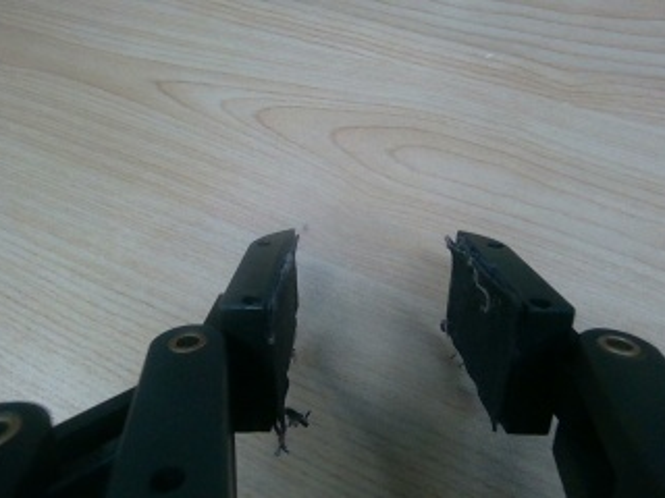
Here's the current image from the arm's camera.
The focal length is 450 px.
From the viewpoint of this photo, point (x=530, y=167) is 144 millimeters away.
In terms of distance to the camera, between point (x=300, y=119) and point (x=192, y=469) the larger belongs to point (x=300, y=119).
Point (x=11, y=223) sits 143 millimeters from the camera.
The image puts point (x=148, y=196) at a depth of 146 millimeters.
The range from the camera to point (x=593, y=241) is 129 millimeters.
